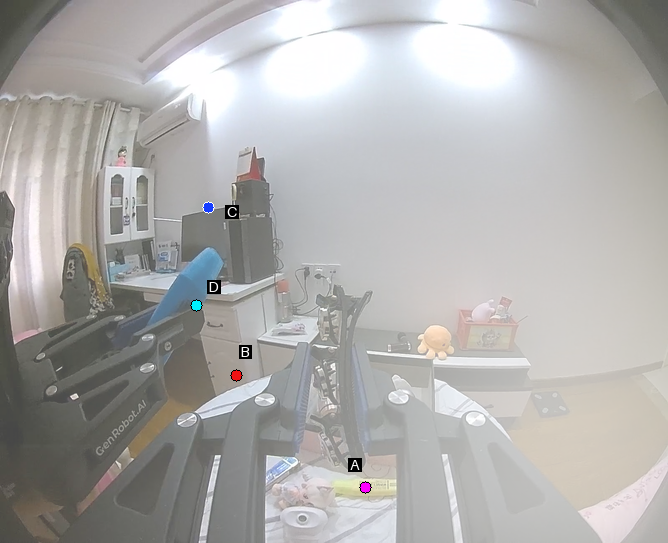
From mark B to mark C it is 123.8cm.
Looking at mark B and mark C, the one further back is mark C.
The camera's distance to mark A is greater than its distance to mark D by 9.0cm.
